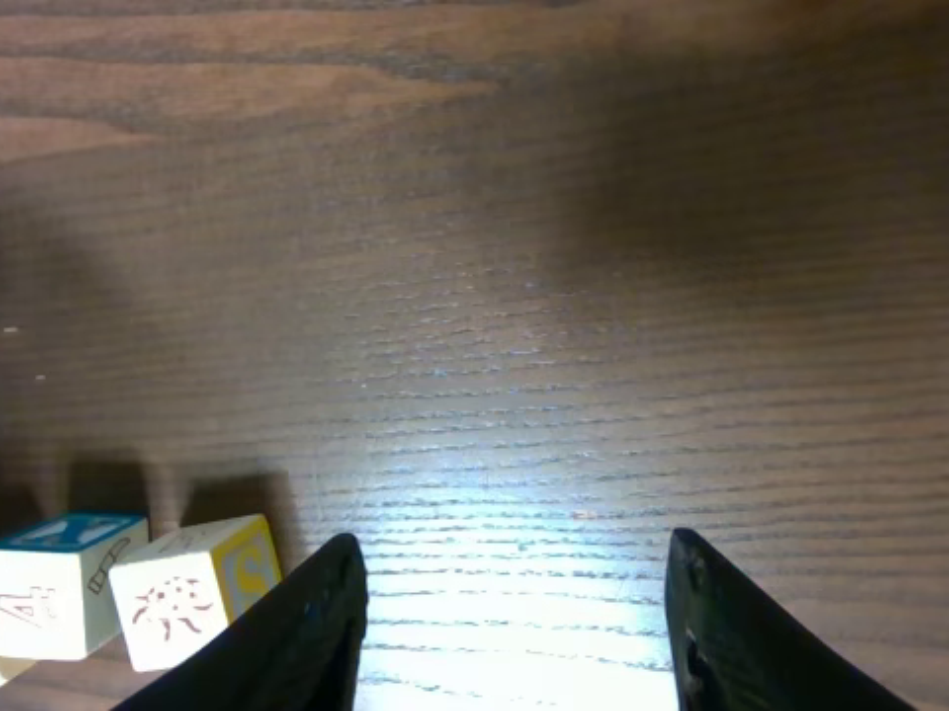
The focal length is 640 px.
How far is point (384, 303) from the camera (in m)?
0.184
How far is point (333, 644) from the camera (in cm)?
7.9
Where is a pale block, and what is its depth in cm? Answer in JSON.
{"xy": [46, 565], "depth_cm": 17.3}
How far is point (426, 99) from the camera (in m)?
0.178
